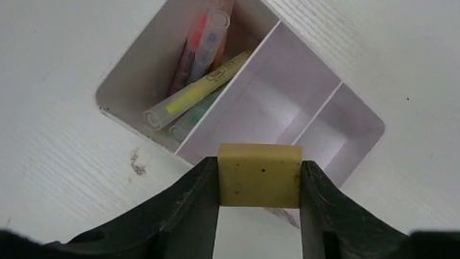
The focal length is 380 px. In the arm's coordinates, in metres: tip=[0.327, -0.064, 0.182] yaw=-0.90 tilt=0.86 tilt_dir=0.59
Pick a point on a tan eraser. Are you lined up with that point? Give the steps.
Tan eraser: at (260, 174)
Where the gripper would land if it went straight down: (258, 166)
Gap right in the picture ≈ 0.000 m
Gap up in the picture ≈ -0.001 m
Picture right, in the arm's axes = (cos(yaw), sin(yaw)) = (cos(-0.90), sin(-0.90)) = (0.622, -0.783)
Picture up, in the arm's axes = (-sin(yaw), cos(yaw)) = (0.783, 0.622)
Move = gap right × picture right + gap up × picture up = 0.000 × (0.622, -0.783) + (-0.001) × (0.783, 0.622) = (-0.001, -0.001) m
Goal = tip + move = (0.327, -0.064) + (-0.001, -0.001) = (0.326, -0.065) m
Distance to move = √((-0.001)² + (-0.001)²) = 0.001 m
Lined up (within 0.02 m)? 0.001 < 0.02, so yes
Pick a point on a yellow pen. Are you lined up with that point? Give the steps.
Yellow pen: at (194, 94)
Where the gripper would land if it went straight down: (258, 166)
Gap right in the picture ≈ -0.035 m
Gap up in the picture ≈ 0.033 m
Picture right, in the arm's axes = (cos(yaw), sin(yaw)) = (cos(-0.90), sin(-0.90)) = (0.622, -0.783)
Picture up, in the arm's axes = (-sin(yaw), cos(yaw)) = (0.783, 0.622)
Move = gap right × picture right + gap up × picture up = -0.035 × (0.622, -0.783) + 0.033 × (0.783, 0.622) = (0.004, 0.048) m
Goal = tip + move = (0.327, -0.064) + (0.004, 0.048) = (0.331, -0.016) m
Distance to move = √(0.004² + 0.048²) = 0.048 m
Lined up (within 0.02 m)? 0.048 ≥ 0.02, so no
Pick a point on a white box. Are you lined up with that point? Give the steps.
White box: at (144, 52)
Where the gripper would land if it went straight down: (258, 166)
Gap right in the picture ≈ -0.057 m
Gap up in the picture ≈ 0.053 m
Picture right, in the arm's axes = (cos(yaw), sin(yaw)) = (cos(-0.90), sin(-0.90)) = (0.622, -0.783)
Picture up, in the arm's axes = (-sin(yaw), cos(yaw)) = (0.783, 0.622)
Move = gap right × picture right + gap up × picture up = -0.057 × (0.622, -0.783) + 0.053 × (0.783, 0.622) = (0.006, 0.078) m
Goal = tip + move = (0.327, -0.064) + (0.006, 0.078) = (0.333, 0.014) m
Distance to move = √(0.006² + 0.078²) = 0.078 m
Lined up (within 0.02 m)? 0.078 ≥ 0.02, so no
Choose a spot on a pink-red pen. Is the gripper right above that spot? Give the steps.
Pink-red pen: at (197, 31)
Where the gripper would land if it went straight down: (258, 166)
Gap right in the picture ≈ -0.033 m
Gap up in the picture ≈ 0.071 m
Picture right, in the arm's axes = (cos(yaw), sin(yaw)) = (cos(-0.90), sin(-0.90)) = (0.622, -0.783)
Picture up, in the arm's axes = (-sin(yaw), cos(yaw)) = (0.783, 0.622)
Move = gap right × picture right + gap up × picture up = -0.033 × (0.622, -0.783) + 0.071 × (0.783, 0.622) = (0.035, 0.070) m
Goal = tip + move = (0.327, -0.064) + (0.035, 0.070) = (0.362, 0.006) m
Distance to move = √(0.035² + 0.070²) = 0.078 m
Lined up (within 0.02 m)? 0.078 ≥ 0.02, so no
